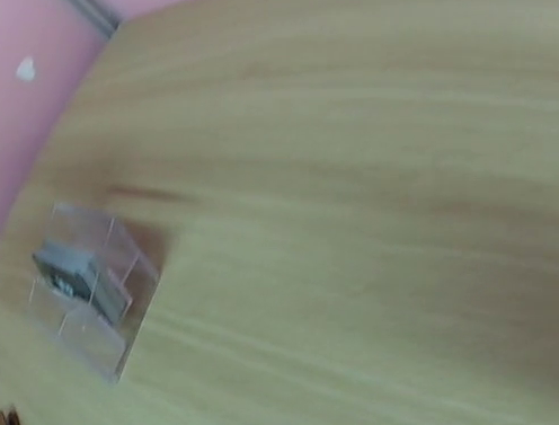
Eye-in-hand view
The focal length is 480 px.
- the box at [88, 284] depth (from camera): 32.8cm
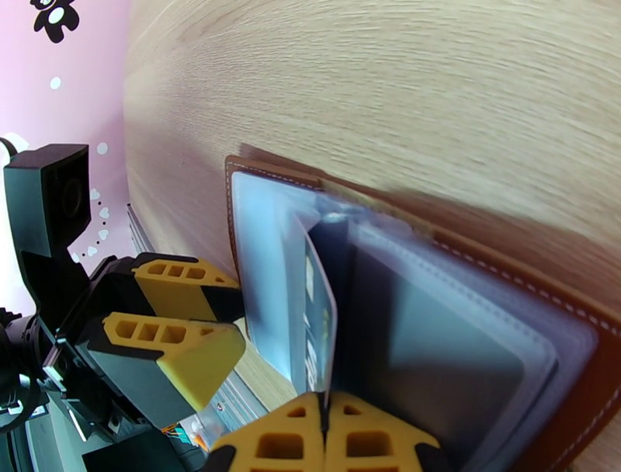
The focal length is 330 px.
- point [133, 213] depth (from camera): 49.4cm
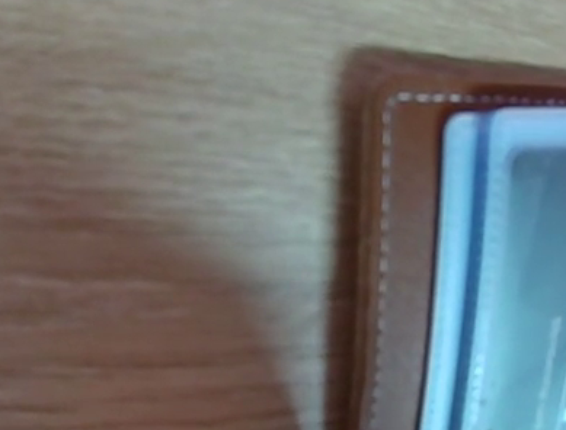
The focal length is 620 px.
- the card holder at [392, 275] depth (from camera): 8.7cm
